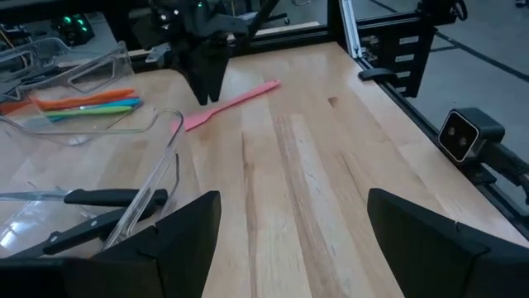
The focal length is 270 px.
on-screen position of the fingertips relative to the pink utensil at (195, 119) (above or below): below
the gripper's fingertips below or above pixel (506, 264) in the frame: above
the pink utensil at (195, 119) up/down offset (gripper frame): 1.6 inches down
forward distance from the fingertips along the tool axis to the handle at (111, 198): 5.5 inches
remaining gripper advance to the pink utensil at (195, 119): 12.4 inches
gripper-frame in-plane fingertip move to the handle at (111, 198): 6.6 inches left, 3.2 inches down
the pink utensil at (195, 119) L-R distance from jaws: 4.9 inches left
